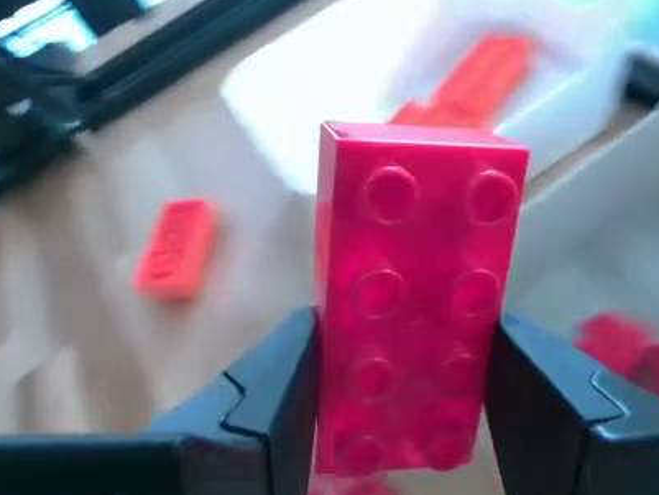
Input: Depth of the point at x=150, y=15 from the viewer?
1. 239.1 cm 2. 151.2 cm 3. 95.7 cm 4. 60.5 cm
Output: 4. 60.5 cm
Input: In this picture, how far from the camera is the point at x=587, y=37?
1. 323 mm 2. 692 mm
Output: 1. 323 mm
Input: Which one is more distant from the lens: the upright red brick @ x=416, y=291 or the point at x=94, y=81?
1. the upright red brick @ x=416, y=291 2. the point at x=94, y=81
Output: 2. the point at x=94, y=81
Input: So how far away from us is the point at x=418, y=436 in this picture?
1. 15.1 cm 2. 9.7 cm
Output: 2. 9.7 cm
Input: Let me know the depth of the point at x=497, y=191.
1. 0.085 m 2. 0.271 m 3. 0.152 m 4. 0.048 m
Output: 1. 0.085 m
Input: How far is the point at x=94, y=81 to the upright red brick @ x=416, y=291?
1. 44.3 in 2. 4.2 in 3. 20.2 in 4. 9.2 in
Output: 3. 20.2 in
